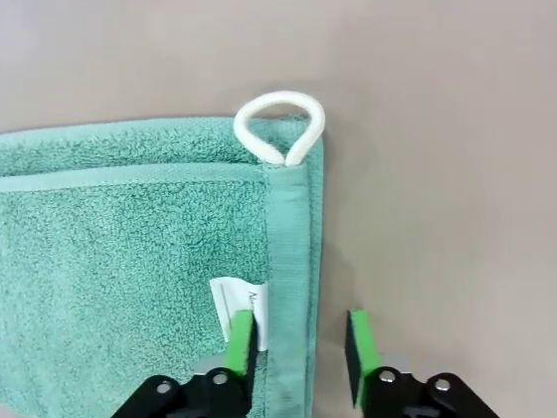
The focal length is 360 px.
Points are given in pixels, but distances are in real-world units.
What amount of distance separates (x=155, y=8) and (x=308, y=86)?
0.075 meters

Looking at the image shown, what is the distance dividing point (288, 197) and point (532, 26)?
0.135m

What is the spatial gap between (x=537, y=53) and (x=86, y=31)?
0.203 meters

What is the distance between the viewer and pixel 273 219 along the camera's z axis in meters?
0.139

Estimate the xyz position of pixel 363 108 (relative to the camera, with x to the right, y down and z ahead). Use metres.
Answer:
(0.033, -0.039, 0.135)

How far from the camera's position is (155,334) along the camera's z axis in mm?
160

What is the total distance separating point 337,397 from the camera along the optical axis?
0.537 feet

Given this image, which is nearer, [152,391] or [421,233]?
[152,391]

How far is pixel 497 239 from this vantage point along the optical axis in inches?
5.49

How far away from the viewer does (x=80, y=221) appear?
150 mm

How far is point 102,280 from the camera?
6.09 inches

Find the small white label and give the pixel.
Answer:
[236,306]

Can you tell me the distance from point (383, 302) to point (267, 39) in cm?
12.0

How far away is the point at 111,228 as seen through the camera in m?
0.149

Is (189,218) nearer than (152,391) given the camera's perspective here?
No

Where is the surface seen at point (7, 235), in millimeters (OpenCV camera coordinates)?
(-147, 12, 157)

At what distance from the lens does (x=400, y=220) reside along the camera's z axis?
0.142 meters

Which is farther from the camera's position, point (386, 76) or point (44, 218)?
point (44, 218)
